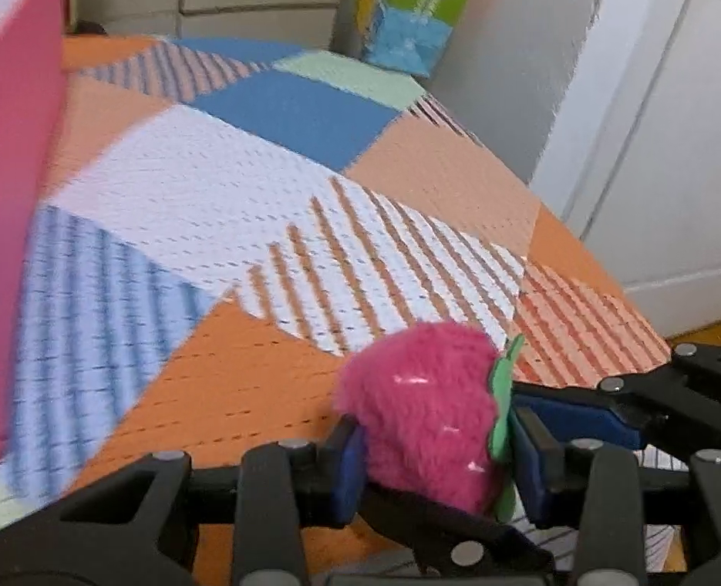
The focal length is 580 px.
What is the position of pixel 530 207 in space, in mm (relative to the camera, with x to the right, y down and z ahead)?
(110, -56, 359)

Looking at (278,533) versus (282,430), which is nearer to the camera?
(278,533)

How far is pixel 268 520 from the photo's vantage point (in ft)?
0.261

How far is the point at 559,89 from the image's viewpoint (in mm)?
666

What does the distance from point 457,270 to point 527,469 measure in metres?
0.186

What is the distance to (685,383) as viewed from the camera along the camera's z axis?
147 millimetres

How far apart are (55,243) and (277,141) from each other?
6.14 inches

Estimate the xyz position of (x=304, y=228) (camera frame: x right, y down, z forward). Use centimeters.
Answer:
(-2.9, -3.3, 29.2)

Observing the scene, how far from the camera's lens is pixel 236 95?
0.393 metres

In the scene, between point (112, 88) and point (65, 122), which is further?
point (112, 88)

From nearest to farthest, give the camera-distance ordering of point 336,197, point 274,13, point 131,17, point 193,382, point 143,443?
point 143,443 < point 193,382 < point 336,197 < point 131,17 < point 274,13

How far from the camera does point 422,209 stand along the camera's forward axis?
1.074 ft

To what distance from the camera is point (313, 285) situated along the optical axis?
0.860 feet

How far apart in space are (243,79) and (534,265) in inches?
10.43

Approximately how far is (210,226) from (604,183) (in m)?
0.685

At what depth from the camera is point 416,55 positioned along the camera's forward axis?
2.583 feet

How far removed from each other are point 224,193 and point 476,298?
14.4cm

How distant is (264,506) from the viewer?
0.272 ft

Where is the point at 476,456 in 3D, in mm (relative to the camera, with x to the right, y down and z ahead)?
(26, 38, 128)

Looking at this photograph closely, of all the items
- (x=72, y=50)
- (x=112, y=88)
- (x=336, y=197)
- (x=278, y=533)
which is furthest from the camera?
(x=72, y=50)

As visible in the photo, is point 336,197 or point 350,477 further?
point 336,197

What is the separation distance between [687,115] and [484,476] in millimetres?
839

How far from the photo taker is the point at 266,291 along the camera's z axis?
0.835 feet
